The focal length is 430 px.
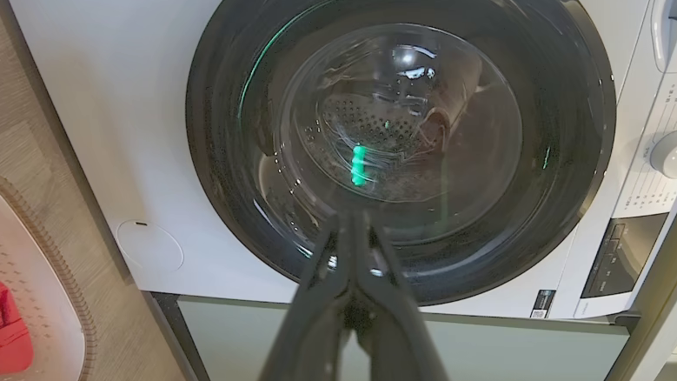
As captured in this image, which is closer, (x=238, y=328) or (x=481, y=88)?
(x=481, y=88)

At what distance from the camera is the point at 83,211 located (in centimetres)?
67.7

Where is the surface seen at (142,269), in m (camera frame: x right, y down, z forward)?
(-0.328, 0.132, 0.741)

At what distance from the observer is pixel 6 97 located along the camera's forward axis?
1.753 ft

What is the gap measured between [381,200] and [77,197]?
457mm

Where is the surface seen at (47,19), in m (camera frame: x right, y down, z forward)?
(-0.341, -0.200, 0.499)

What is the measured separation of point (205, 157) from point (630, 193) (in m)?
0.51

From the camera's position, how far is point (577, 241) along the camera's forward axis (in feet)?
1.80

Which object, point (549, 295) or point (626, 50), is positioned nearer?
point (626, 50)

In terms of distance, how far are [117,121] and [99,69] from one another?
0.231 feet

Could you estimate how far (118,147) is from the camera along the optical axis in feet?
1.94

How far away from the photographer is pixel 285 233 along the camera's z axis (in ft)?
1.90

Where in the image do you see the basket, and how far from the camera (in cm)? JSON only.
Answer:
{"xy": [43, 355], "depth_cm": 48.2}

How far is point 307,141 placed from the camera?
0.54m

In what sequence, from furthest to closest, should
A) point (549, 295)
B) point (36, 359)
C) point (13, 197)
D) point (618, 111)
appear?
1. point (549, 295)
2. point (36, 359)
3. point (618, 111)
4. point (13, 197)

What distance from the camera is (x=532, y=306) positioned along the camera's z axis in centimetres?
64.1

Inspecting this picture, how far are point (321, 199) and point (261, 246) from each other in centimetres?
10.4

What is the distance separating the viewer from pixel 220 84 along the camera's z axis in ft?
1.53
